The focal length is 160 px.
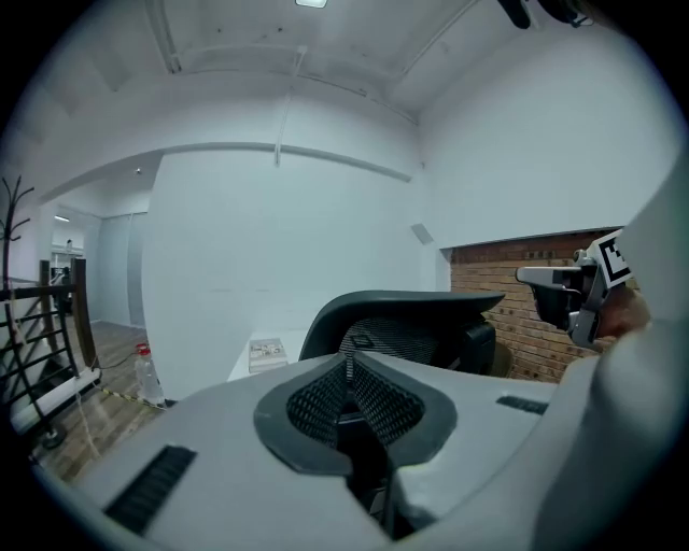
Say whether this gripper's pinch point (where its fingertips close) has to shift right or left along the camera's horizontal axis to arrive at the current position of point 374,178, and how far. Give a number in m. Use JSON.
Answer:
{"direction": "right", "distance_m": 0.241}

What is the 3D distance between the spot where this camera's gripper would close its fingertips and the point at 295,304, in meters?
1.113

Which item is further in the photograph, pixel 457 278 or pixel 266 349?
pixel 457 278

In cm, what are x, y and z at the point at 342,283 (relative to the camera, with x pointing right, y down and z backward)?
(-2.7, 7.7, -126.2)

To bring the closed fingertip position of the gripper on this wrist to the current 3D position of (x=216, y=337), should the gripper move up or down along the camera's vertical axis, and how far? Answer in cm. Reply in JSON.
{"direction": "down", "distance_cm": 40.6}

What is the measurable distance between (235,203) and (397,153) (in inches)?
60.88

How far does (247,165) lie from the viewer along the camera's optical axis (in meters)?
0.970

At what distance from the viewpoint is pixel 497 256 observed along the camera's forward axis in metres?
0.997

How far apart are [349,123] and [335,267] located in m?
1.366

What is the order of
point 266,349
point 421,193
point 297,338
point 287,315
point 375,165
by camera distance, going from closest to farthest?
point 266,349
point 297,338
point 287,315
point 375,165
point 421,193

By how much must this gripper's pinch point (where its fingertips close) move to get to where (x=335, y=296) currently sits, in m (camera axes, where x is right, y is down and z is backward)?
(-0.093, 0.123, -1.136)

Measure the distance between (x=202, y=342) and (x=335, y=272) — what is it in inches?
44.90

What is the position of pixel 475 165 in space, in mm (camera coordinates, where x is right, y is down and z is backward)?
(1054, -891, -975)

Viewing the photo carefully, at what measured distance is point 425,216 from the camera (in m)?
1.517

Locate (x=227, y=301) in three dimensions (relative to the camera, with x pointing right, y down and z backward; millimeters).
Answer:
(-824, 196, -978)

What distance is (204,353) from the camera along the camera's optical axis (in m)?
0.909

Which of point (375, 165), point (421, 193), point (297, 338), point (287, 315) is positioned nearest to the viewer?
point (297, 338)

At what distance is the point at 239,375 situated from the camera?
539mm

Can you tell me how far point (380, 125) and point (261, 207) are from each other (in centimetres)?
145.7

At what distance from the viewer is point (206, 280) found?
921mm

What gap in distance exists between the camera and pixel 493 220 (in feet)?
3.012

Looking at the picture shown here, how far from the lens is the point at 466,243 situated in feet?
3.766

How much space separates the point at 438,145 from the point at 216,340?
261.3cm

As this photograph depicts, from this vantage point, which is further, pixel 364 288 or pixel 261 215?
pixel 364 288

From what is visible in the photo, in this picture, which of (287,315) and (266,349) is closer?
(266,349)

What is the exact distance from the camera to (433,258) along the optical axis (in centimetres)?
142.8

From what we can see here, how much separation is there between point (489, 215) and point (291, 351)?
161.3cm
